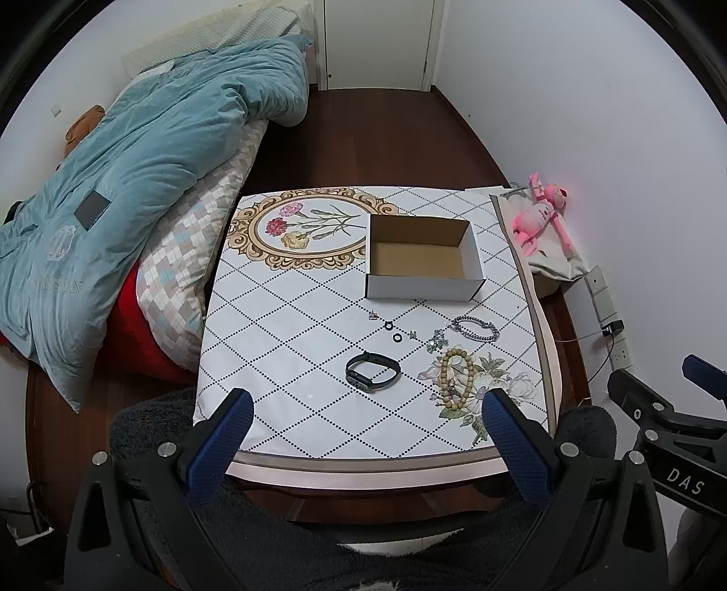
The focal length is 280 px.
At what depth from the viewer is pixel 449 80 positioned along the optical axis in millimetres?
1469

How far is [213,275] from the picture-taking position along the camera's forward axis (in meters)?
0.53

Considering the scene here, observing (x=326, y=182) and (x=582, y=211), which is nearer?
(x=582, y=211)

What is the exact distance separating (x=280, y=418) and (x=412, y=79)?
247.5 cm

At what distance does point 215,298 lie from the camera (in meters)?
0.44

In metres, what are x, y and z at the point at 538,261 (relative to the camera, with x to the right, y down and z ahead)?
(0.548, -0.151, 0.755)

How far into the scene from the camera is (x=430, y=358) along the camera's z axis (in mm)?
409

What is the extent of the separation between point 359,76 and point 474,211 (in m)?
2.00

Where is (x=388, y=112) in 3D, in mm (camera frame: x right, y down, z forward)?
(154, -1330, 1554)

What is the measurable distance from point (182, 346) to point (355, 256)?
1.210 ft

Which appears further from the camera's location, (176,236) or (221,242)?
(221,242)

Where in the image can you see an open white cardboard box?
[422,259]

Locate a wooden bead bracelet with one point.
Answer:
(455, 376)

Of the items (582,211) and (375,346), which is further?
(582,211)

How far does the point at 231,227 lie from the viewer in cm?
50.5

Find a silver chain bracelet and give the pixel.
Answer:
(475,328)

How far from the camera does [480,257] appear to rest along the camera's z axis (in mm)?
404

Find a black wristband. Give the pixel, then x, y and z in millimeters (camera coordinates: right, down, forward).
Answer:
(373, 371), at (11, 90, 399)

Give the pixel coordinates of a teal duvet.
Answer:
[136,181]

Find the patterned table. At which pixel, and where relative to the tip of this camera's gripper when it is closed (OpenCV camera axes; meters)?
[291, 345], offset (-0.112, 0.020, 0.279)

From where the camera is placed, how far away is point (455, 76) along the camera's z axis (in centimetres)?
135.7

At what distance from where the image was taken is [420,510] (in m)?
0.66

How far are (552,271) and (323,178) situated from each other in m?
1.05
